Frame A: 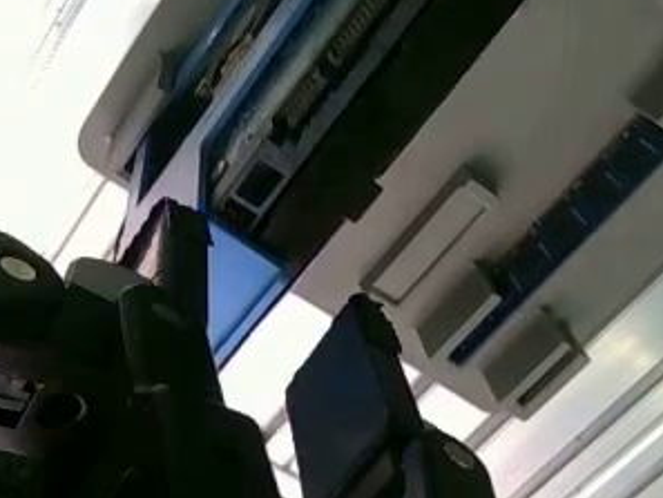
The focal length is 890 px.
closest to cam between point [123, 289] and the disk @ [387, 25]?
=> Point [123, 289]
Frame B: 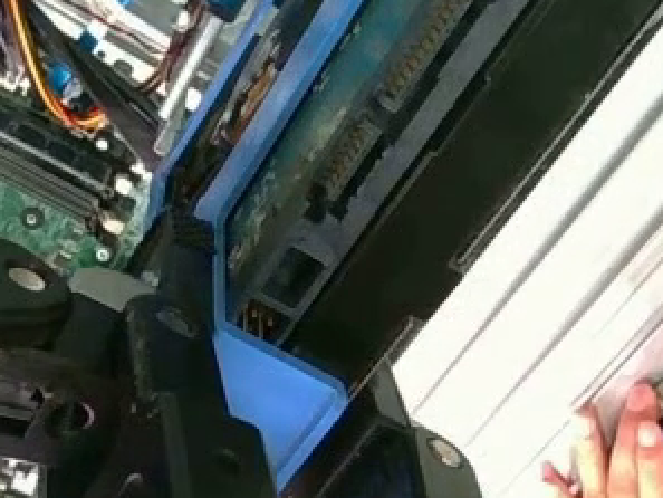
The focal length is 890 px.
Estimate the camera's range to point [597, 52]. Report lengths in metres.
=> About 0.113 meters
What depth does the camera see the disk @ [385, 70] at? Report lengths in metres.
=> About 0.120 meters
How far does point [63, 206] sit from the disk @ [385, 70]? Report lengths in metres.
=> About 0.330 meters
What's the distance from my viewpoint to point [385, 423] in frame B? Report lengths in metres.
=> About 0.133 meters
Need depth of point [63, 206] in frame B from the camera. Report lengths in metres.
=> About 0.421 meters
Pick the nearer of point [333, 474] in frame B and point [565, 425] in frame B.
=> Point [333, 474] in frame B
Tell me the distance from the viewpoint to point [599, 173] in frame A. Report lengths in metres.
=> About 0.328 meters
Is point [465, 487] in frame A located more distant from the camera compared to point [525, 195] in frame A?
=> No
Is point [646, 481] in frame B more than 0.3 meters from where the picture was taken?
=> Yes
